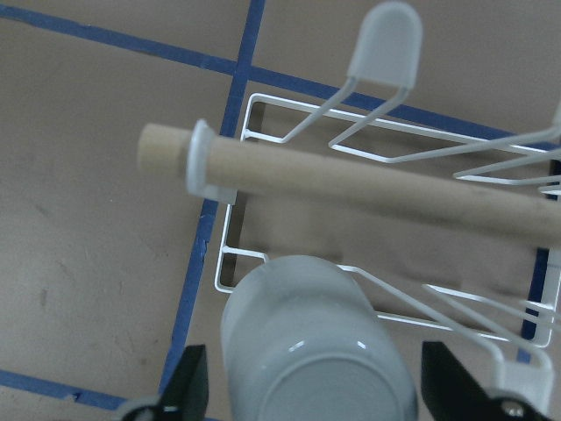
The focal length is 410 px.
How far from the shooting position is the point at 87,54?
0.27 metres

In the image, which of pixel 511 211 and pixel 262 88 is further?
pixel 262 88

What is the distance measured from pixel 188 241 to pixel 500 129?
228 mm

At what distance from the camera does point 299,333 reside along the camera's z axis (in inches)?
4.84

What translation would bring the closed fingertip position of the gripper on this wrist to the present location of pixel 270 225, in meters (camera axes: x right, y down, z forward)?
(-0.020, -0.047, 0.116)

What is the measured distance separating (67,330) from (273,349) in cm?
20.8

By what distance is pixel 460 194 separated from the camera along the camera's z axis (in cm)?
10.8

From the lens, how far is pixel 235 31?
27.8cm

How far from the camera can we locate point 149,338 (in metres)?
0.27

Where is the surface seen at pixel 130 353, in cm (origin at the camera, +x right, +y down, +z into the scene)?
(-10.1, 9.5, 27.2)

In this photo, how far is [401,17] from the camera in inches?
4.64

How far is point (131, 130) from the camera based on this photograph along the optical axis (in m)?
0.27

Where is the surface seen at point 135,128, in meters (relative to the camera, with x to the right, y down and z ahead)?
(-0.099, -0.055, 0.274)

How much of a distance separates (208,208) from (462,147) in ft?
0.59

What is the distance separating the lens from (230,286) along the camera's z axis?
274mm

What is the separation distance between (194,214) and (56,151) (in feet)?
0.33

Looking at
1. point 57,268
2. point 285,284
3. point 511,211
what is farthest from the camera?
point 57,268

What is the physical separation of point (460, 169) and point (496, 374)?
0.603 ft

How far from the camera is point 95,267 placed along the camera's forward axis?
27.1 cm

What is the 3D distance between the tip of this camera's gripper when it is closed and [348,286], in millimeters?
32

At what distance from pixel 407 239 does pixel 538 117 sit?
127 mm

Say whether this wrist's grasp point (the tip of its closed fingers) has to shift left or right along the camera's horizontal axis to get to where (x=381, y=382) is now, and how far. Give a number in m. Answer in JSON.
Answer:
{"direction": "right", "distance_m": 0.017}

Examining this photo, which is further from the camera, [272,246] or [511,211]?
[272,246]

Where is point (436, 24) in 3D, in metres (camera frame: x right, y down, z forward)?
(0.107, -0.129, 0.283)

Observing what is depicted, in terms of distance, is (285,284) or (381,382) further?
(285,284)

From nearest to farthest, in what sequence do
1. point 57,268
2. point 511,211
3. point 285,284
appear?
point 511,211 → point 285,284 → point 57,268

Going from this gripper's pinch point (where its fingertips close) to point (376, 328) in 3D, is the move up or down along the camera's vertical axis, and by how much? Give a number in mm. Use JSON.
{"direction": "up", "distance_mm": 19}
